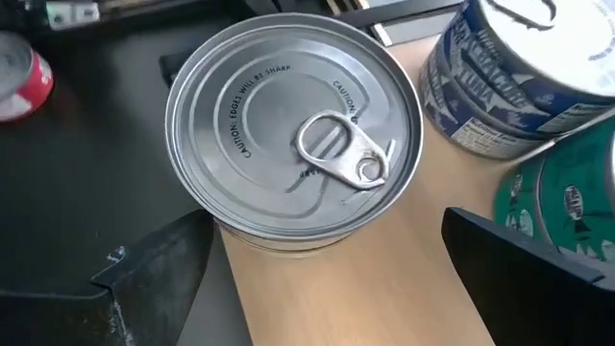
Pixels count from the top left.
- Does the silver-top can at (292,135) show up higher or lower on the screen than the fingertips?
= higher
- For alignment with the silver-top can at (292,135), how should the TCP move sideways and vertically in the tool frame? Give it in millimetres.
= left by 15; up by 31
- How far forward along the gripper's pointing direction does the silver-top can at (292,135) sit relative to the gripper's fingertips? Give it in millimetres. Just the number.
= 5
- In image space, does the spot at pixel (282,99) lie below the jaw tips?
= no
